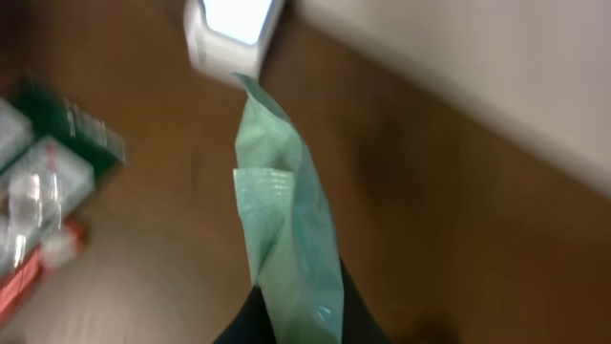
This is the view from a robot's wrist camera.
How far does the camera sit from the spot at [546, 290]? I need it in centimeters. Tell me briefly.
From the viewpoint of this photo, the spot at [546, 290] is 43.7cm away.
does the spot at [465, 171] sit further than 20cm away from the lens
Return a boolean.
true
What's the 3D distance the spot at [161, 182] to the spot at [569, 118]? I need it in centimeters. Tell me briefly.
The distance of the spot at [161, 182] from the spot at [569, 118] is about 52.1cm.
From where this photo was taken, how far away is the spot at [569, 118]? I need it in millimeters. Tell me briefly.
The depth of the spot at [569, 118] is 399mm.
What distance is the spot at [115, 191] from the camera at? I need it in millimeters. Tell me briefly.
The depth of the spot at [115, 191] is 354mm.
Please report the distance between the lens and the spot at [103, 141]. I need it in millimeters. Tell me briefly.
In this image, the depth of the spot at [103, 141] is roughly 359mm.
